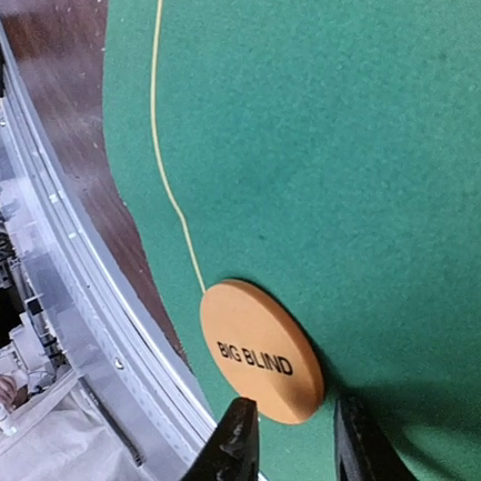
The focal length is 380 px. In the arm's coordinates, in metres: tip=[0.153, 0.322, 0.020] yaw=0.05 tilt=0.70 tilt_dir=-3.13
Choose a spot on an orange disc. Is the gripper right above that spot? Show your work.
Orange disc: at (261, 350)
Where the gripper would land: (304, 407)
Gap right in the image ≈ -0.016 m
Gap up in the image ≈ 0.012 m
Image right, in the arm's axes = (cos(yaw), sin(yaw)) = (cos(0.05), sin(0.05)) = (0.999, 0.050)
Image up, in the arm's axes = (-sin(yaw), cos(yaw)) = (-0.050, 0.999)
Move = gap right × image right + gap up × image up = -0.016 × (0.999, 0.050) + 0.012 × (-0.050, 0.999) = (-0.017, 0.011) m
Goal = tip + move = (0.153, 0.322) + (-0.017, 0.011) = (0.136, 0.333) m
Distance to move = √((-0.017)² + 0.011²) = 0.02025 m
Lined up (within 0.02 m)? 0.02025 ≥ 0.02, so no
